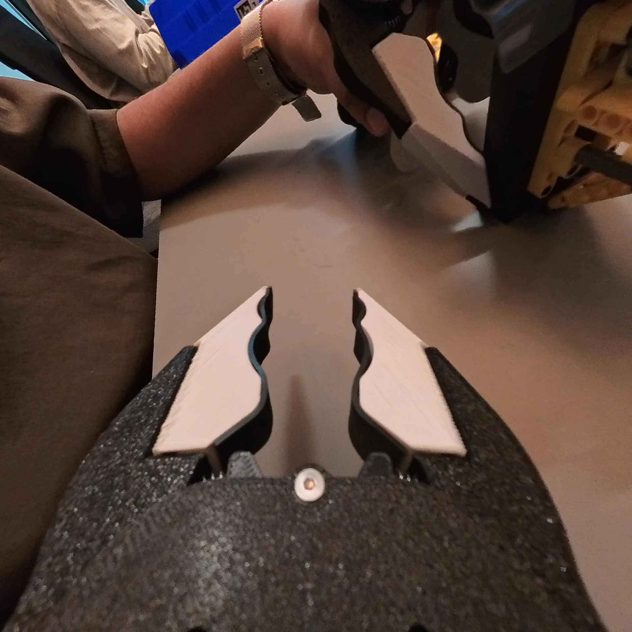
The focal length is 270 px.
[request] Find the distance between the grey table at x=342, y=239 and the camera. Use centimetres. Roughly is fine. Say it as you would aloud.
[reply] twenty centimetres
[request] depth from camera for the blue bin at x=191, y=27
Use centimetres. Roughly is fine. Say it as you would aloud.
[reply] forty-two centimetres
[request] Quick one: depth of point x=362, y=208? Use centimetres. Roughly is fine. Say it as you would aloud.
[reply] twenty-one centimetres
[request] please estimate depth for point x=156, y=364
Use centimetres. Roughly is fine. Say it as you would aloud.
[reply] twenty-three centimetres
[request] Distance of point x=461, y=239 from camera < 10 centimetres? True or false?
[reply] false
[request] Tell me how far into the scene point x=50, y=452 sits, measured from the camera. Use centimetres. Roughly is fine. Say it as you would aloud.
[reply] eighteen centimetres
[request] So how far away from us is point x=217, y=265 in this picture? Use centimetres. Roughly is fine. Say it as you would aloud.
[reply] twenty-five centimetres
